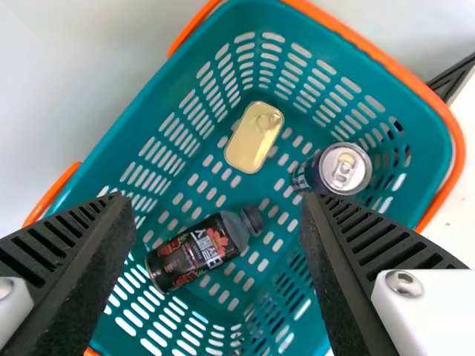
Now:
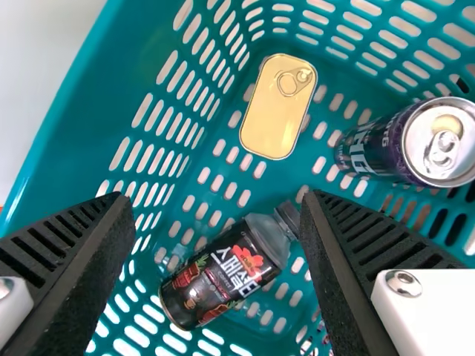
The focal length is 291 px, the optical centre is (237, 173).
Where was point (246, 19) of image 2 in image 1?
[241, 76]
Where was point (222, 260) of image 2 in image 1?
[198, 238]
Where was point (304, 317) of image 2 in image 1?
[252, 298]
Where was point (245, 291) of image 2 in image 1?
[211, 263]
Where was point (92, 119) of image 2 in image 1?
[141, 120]
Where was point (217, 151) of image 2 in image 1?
[205, 163]
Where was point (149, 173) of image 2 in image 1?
[158, 166]
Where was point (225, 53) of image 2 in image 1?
[223, 95]
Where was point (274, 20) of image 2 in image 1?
[260, 79]
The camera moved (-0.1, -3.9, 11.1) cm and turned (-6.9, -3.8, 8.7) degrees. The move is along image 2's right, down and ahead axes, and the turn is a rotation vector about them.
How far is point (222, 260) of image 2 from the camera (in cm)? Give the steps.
Match in image 1: (198, 238)
Lens distortion: small
Without the rotation = (198, 238) rotated by (6.9, 3.8, -8.7) degrees = (225, 205)
Shift in y = 205 - 260 = -55 px
Pixels from centre = 205 - 173 = 32 px
Depth = (focal length * move down - pixels from centre * move ahead) / shift = (291 * (-3.9) - 32 * 11.1) / (-55) = (-1134.9 - 355.2) / (-55) = -1490.1 / (-55) = 27.1 cm
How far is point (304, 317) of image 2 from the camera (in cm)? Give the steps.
Match in image 1: (252, 298)
Lens distortion: small
Without the rotation = (252, 298) rotated by (6.9, 3.8, -8.7) degrees = (286, 254)
Shift in y = 254 - 317 = -63 px
Pixels from centre = 254 - 173 = 81 px
Depth = (focal length * move down - pixels from centre * move ahead) / shift = (291 * (-3.9) - 81 * 11.1) / (-63) = (-1134.9 - 899.1) / (-63) = -2034 / (-63) = 32.3 cm
